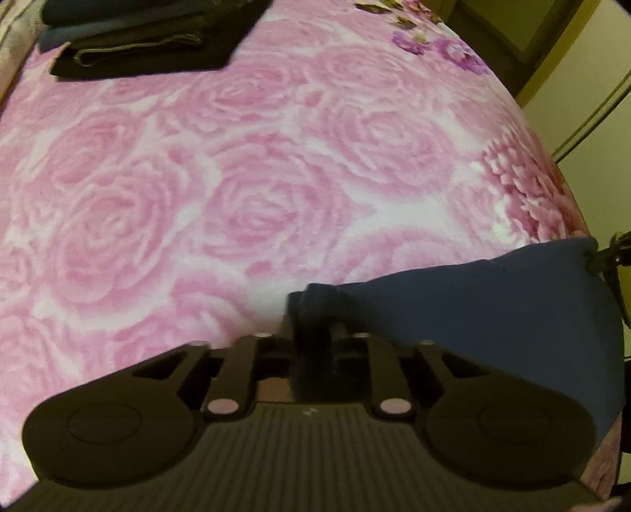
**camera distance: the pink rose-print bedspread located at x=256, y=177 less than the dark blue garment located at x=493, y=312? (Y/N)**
N

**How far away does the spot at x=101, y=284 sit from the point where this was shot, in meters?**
0.160 meters

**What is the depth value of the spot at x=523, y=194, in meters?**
0.221 meters

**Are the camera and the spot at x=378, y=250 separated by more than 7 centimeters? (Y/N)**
Y

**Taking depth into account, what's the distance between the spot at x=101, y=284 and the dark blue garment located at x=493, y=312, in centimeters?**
25.8 centimeters

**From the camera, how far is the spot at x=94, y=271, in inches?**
6.4 inches

